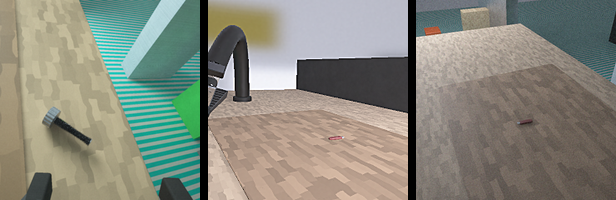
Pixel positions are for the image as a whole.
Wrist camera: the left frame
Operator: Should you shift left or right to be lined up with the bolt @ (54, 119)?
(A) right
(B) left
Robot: (B) left
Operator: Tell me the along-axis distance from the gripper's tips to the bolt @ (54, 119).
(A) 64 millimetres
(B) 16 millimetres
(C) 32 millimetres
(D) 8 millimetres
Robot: (A) 64 millimetres
